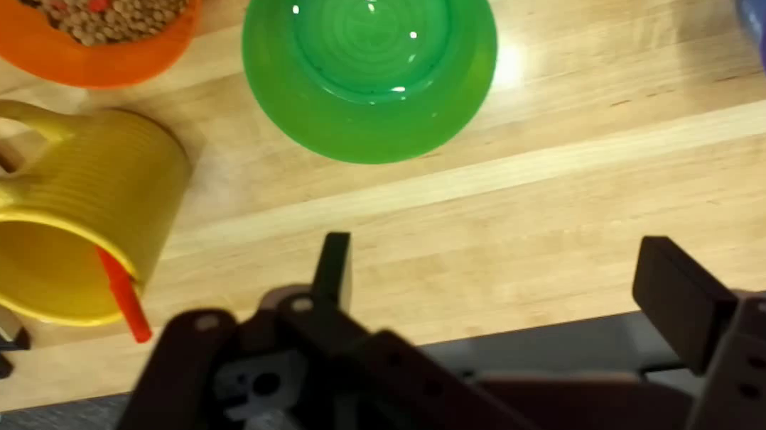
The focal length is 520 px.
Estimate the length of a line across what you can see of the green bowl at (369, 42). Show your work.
True span ≈ 12.3 cm
Opposite edges: (243, 52), (496, 52)
Span in pixels = 496 - 243 = 253 px
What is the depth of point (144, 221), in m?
0.287
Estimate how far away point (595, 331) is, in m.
0.478
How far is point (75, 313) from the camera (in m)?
0.300
